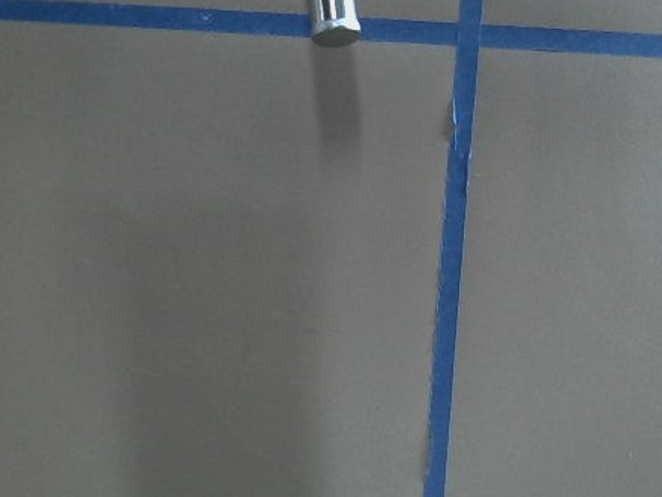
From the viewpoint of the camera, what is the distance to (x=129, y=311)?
0.33m

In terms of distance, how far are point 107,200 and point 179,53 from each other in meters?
0.07

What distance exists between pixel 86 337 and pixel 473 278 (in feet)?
0.60

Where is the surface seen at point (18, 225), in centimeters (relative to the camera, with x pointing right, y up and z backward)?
(-14.5, 1.0, -33.4)

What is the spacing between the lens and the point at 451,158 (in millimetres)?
315

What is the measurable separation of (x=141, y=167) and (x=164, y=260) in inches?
1.74

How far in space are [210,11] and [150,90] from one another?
45 mm

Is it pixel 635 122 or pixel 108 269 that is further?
pixel 108 269

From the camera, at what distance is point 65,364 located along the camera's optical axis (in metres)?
0.34

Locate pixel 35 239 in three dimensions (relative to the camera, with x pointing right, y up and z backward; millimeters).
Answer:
(-138, 4, -334)

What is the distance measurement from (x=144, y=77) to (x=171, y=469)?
0.603 ft

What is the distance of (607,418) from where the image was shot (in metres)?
0.31

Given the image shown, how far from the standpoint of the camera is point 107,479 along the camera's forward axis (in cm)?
33.7

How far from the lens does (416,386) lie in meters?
0.32

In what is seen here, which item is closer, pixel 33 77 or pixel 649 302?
pixel 649 302

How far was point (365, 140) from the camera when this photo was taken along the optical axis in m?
0.32

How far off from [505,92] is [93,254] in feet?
0.67

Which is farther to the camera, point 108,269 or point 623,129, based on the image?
point 108,269

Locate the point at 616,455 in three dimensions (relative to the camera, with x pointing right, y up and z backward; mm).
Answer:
(133, -97, -315)

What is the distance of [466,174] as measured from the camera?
315mm

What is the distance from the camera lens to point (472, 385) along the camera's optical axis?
0.32 m
